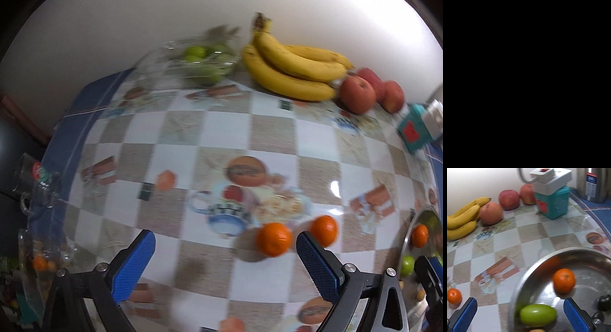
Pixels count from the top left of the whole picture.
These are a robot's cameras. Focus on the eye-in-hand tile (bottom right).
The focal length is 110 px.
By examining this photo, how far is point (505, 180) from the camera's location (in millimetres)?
342

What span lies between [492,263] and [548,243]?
5.27 inches

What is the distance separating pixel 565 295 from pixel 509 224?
0.763 feet

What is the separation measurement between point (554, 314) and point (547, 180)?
244 mm

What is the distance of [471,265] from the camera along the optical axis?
23.8 centimetres

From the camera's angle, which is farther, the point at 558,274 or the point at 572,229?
the point at 572,229

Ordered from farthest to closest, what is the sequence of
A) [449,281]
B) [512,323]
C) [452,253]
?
[452,253] → [449,281] → [512,323]

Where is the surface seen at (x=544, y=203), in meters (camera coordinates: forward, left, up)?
(0.263, -0.040, 0.121)

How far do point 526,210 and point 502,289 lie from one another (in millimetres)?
252

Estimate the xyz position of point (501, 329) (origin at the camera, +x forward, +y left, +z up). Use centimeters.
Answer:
(14.6, 4.6, -13.6)

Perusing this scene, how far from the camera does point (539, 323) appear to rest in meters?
0.126

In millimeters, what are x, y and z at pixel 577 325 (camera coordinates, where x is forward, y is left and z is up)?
(68, -44, -62)

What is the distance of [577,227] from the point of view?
0.259m

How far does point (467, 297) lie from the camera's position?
0.190 metres

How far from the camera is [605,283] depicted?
0.540ft

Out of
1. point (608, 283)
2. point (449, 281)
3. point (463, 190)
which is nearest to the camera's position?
point (608, 283)

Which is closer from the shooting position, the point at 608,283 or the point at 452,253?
the point at 608,283

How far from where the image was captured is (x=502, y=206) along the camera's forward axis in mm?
334

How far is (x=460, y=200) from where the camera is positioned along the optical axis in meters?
0.345

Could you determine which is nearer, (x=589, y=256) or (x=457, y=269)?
(x=589, y=256)

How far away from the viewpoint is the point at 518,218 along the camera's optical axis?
31.4 cm

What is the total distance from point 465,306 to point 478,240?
240 mm

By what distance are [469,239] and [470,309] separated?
0.873 ft
